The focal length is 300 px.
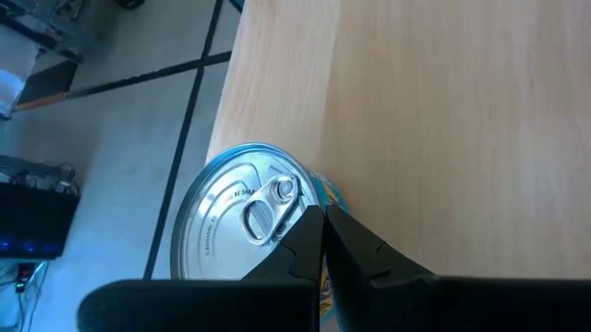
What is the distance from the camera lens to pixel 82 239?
2006 mm

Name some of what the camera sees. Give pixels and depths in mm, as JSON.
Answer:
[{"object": "silver-lidded can", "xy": [232, 221], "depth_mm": 131}]

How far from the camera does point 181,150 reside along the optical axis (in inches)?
68.08

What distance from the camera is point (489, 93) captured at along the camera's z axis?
12.2cm

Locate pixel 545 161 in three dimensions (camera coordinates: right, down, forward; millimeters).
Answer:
(89, -2, 106)

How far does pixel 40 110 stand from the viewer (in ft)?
10.609

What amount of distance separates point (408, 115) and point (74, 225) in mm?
2616

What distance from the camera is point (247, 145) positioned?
0.133m

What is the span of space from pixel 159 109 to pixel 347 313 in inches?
85.16

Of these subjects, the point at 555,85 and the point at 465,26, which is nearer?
the point at 555,85

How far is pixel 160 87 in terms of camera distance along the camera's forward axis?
2055 millimetres

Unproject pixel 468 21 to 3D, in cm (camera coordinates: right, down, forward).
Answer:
(7.8, -6.7, 13.4)

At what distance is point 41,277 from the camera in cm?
214.5

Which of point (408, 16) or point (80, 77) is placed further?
point (80, 77)

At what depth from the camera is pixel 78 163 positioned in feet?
7.757

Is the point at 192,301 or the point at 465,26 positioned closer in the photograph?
the point at 192,301

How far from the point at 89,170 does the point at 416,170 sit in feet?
8.778

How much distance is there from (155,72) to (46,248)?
1.425 metres
